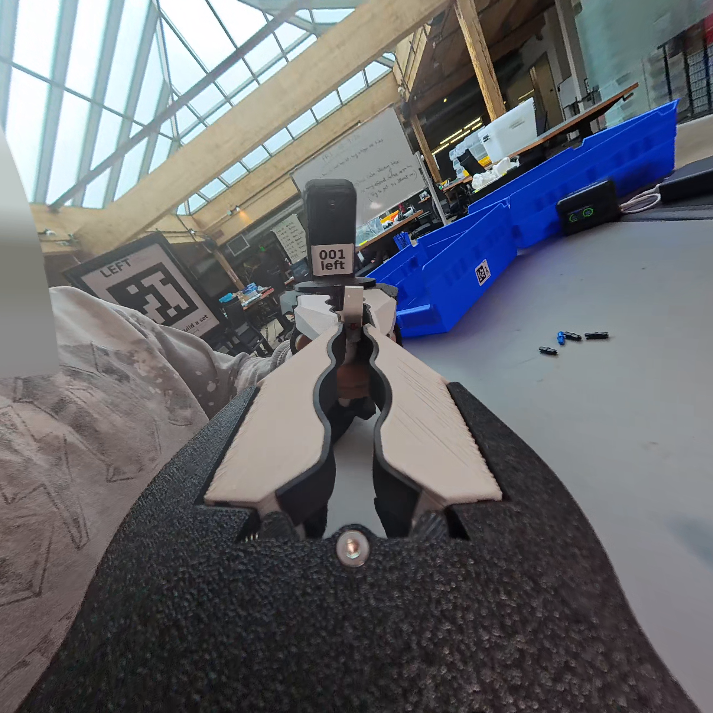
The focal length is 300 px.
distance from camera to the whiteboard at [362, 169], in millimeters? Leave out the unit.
2282
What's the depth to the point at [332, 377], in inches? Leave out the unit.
4.0
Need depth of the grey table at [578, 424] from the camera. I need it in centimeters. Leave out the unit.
20.2
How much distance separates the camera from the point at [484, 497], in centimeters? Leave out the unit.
6.4
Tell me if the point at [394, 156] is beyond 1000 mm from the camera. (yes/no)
yes
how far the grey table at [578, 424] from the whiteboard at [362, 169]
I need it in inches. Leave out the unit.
100.3
